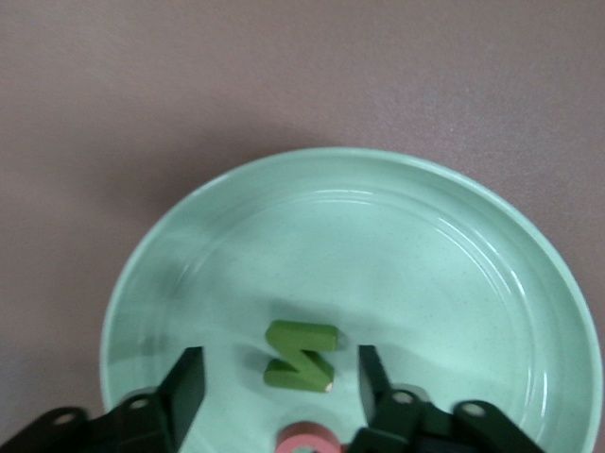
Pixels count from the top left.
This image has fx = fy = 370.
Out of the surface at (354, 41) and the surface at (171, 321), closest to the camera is the surface at (354, 41).
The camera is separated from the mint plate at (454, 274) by 15 centimeters.
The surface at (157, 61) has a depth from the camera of 15 centimeters.
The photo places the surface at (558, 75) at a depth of 14 centimeters.
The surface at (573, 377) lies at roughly 14 centimeters from the camera.
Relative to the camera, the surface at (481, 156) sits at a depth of 15 centimeters.
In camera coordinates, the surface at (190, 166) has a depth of 16 centimeters.
